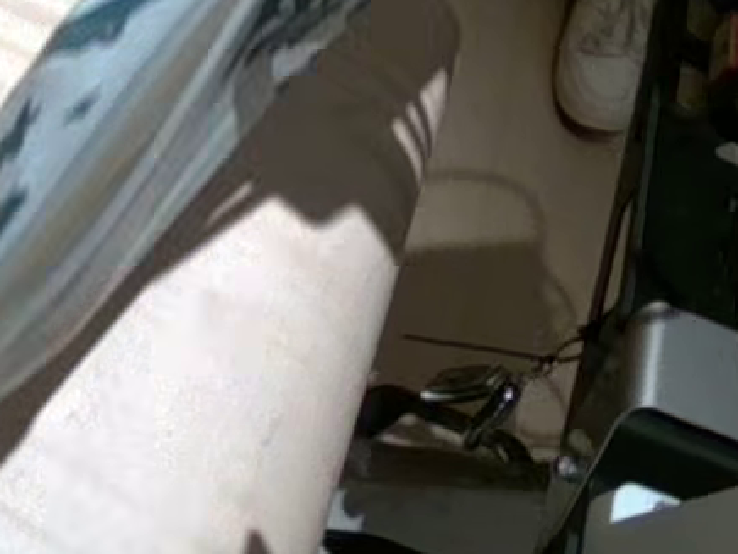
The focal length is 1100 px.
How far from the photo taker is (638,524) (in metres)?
0.44

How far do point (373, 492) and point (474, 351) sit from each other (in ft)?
1.18

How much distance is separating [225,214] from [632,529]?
0.21 meters

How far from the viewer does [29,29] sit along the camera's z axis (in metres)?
0.32

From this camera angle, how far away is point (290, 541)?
0.30m

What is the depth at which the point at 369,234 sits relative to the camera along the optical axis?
0.35 metres

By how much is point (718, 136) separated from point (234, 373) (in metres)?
0.34

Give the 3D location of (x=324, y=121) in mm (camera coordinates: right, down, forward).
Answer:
(-15, -51, 358)

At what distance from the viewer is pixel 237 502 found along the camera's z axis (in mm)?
298

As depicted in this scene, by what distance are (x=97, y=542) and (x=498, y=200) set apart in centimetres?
107.2

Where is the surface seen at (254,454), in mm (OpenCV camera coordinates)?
(-32, 49, 305)

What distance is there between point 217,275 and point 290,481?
63 millimetres

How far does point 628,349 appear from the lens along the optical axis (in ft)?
1.63

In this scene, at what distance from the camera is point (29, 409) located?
0.919 ft

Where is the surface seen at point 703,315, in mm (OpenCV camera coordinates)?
(150, 17, 516)

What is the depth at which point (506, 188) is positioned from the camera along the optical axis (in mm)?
1325

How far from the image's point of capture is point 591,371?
0.53m
